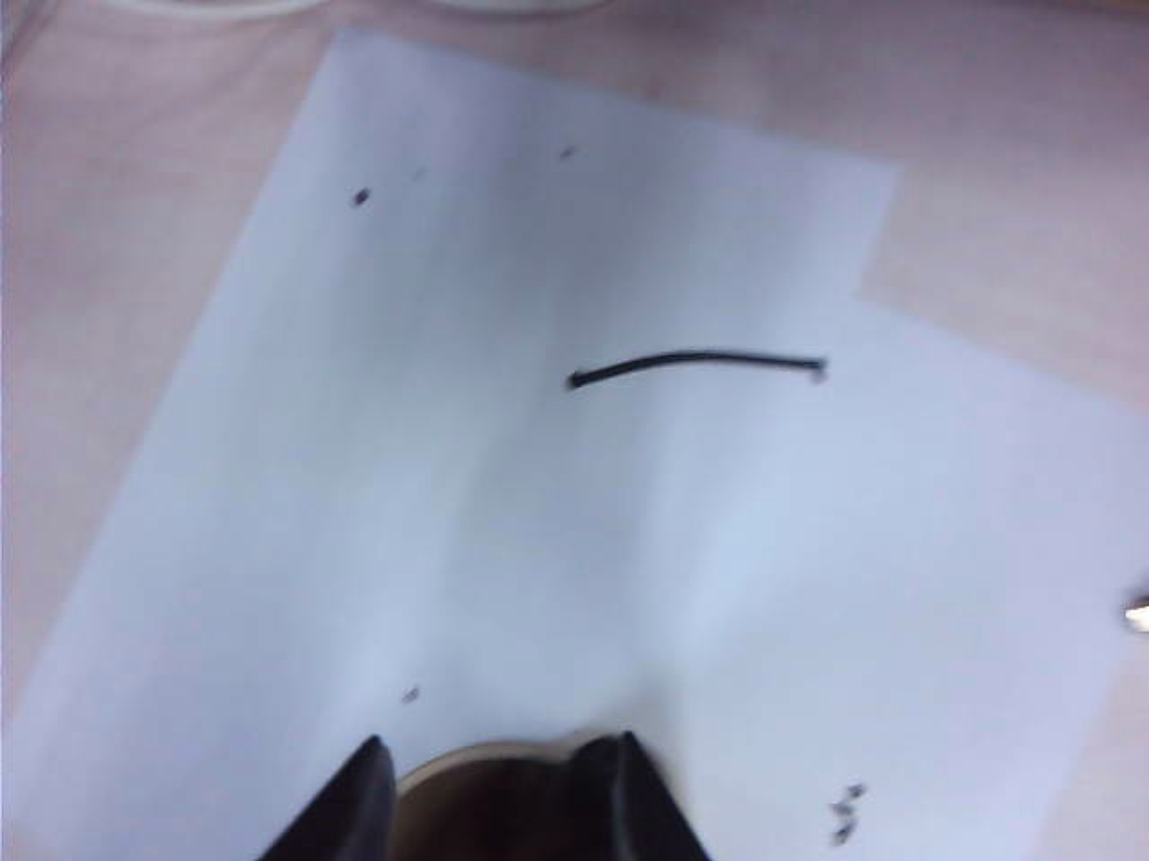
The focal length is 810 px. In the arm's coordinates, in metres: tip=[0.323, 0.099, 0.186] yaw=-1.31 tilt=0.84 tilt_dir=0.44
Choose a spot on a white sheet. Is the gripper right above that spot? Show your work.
White sheet: at (539, 503)
Where the gripper would land: (661, 692)
Gap right in the image ≈ -0.037 m
Gap up in the image ≈ 0.055 m
Image right, in the arm's axes = (cos(yaw), sin(yaw)) = (cos(-1.31), sin(-1.31)) = (0.258, -0.966)
Image up, in the arm's axes = (-sin(yaw), cos(yaw)) = (0.966, 0.258)
Move = gap right · image right + gap up · image up = -0.037 · (0.258, -0.966) + 0.055 · (0.966, 0.258) = (0.044, 0.050) m
Goal = tip + move = (0.323, 0.099) + (0.044, 0.050) = (0.367, 0.149) m
Length of the move = √(0.044² + 0.050²) = 0.067 m
Lined up (within 0.02 m)? 0.067 ≥ 0.02, so no
